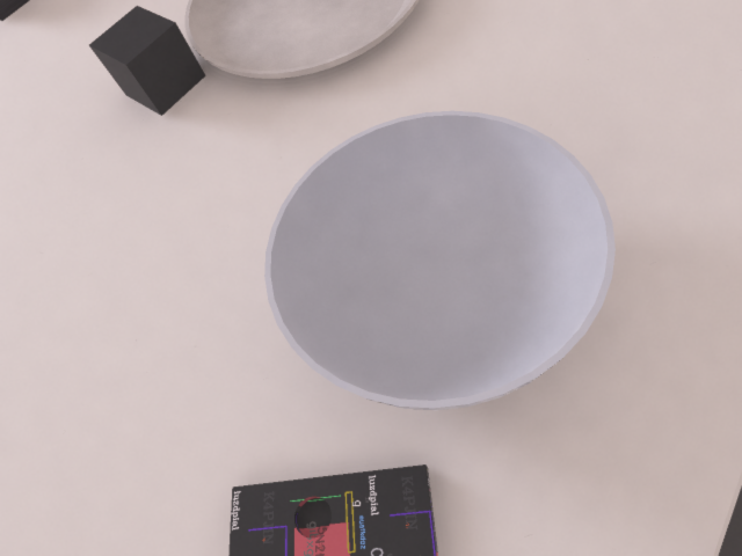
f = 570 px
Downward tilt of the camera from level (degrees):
58
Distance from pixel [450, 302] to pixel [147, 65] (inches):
11.1
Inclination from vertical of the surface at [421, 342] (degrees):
87
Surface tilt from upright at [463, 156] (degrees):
27
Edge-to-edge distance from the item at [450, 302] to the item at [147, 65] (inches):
7.5
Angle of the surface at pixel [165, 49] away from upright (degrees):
0
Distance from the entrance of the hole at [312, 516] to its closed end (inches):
0.2
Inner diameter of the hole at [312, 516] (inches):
0.7
